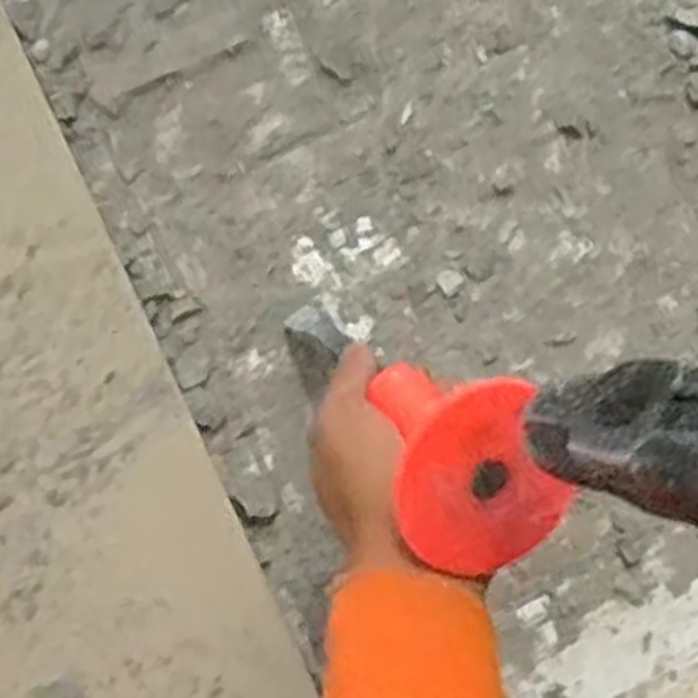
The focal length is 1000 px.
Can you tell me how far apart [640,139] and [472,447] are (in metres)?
0.311

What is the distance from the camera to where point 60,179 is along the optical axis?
0.601 meters

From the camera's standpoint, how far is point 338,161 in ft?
2.006

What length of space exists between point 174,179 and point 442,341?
7.50 inches

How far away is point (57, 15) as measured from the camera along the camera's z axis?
62.4 cm

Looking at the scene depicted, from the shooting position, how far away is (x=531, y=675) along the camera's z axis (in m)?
0.550

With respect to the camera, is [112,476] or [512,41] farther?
[512,41]

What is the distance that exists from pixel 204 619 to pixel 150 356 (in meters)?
0.150

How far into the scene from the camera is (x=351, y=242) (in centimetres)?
60.3

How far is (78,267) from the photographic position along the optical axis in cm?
58.3

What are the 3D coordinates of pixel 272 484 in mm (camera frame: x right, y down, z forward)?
(-44, 77, 575)

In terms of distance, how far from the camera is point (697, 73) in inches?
23.88

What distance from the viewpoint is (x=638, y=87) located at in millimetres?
612

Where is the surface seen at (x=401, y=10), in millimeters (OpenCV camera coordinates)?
(33, -211, 626)

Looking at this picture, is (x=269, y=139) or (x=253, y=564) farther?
(x=269, y=139)

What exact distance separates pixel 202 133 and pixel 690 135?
0.297m

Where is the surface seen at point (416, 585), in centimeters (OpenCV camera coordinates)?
(2.6, 9.0, 38.0)

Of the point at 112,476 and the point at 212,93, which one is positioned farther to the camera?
the point at 212,93

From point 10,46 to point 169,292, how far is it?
0.600 ft

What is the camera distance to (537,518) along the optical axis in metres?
0.388

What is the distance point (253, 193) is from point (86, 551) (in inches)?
9.03
